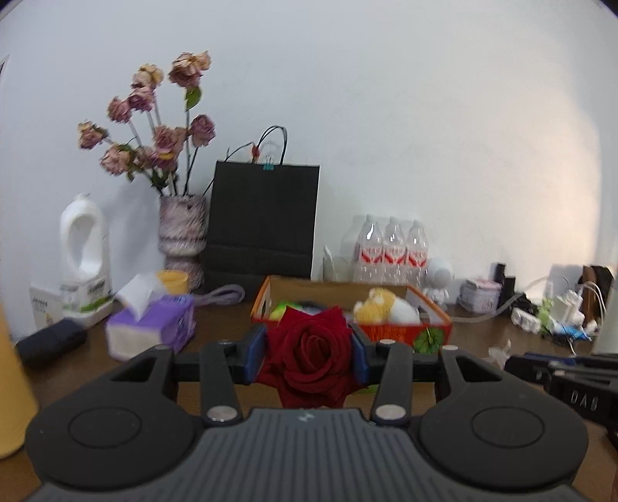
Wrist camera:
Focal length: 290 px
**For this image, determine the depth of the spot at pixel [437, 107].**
68.7 centimetres

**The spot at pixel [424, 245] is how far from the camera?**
72.6 centimetres

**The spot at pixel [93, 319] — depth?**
42.2 centimetres

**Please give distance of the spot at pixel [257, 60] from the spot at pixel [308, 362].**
83.9 centimetres

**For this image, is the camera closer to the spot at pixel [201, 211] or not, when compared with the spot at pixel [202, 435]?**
no

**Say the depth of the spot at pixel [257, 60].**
67.8 centimetres

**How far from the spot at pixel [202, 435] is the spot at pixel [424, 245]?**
75.7 centimetres

